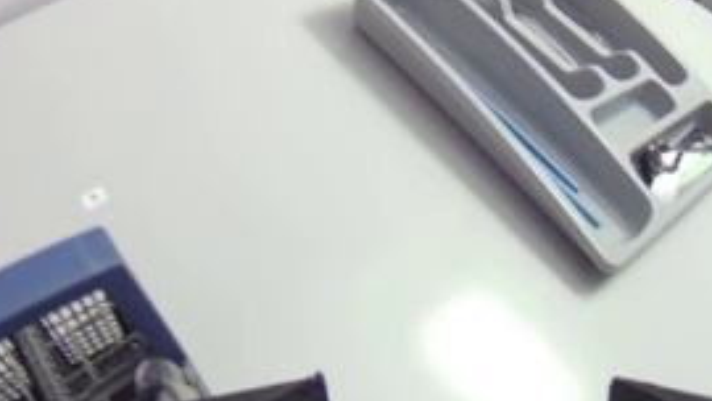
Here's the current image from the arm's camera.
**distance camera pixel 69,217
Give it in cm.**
about 40 centimetres

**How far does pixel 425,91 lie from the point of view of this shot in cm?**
about 52 centimetres

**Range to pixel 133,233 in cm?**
about 40 centimetres

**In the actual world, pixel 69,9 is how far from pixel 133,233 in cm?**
about 29 centimetres

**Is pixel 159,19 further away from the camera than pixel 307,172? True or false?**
true

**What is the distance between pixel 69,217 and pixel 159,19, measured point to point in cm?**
about 23 centimetres

